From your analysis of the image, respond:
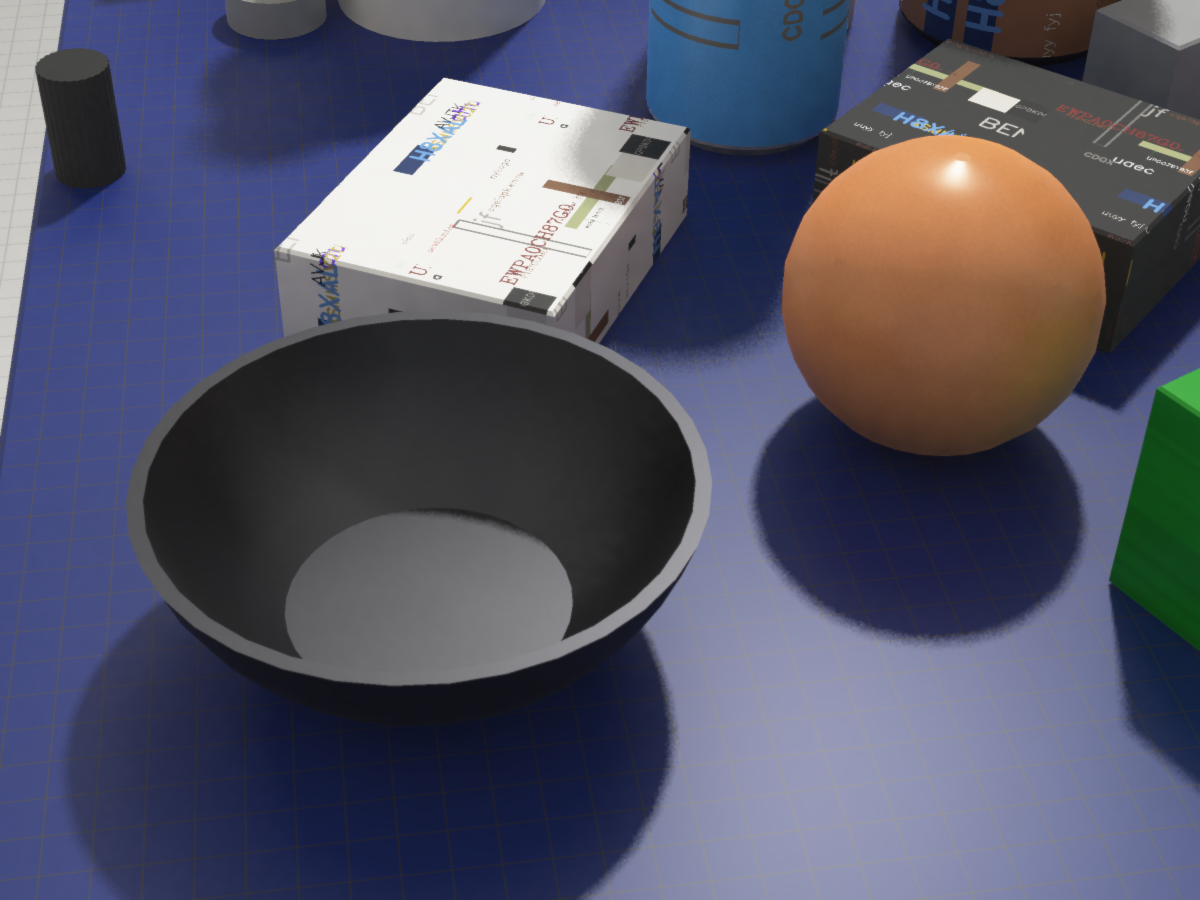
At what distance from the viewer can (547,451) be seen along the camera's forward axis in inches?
15.08

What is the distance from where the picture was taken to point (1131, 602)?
0.37 m

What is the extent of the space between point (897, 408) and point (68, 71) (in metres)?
0.23

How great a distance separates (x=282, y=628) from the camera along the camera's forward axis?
0.36 m

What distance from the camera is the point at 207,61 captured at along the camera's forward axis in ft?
1.79

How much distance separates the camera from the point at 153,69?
0.54 m

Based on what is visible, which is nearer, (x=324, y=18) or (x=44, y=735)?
(x=44, y=735)

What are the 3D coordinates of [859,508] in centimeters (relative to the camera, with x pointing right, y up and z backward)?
(5.4, -1.2, -39.4)

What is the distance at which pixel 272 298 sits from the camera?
0.45 m

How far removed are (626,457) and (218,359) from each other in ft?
0.37

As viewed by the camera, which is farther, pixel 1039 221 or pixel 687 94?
pixel 687 94

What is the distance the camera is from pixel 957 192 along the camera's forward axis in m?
0.37

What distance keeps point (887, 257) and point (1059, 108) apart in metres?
0.12

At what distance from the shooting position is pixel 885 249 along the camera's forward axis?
14.46 inches

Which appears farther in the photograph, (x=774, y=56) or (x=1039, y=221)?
(x=774, y=56)

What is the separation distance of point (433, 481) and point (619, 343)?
0.07 metres

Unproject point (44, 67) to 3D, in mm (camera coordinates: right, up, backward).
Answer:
(-140, 96, -475)
